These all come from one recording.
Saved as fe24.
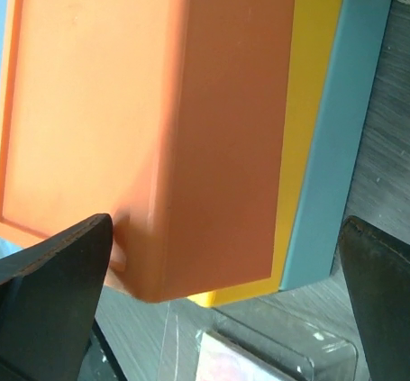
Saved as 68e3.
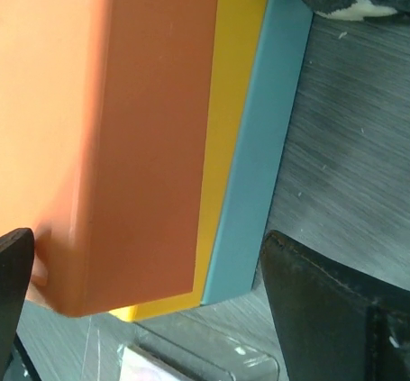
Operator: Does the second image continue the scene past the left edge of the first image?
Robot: no
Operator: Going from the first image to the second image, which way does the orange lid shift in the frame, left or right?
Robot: left
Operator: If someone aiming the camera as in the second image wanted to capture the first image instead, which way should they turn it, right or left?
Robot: left
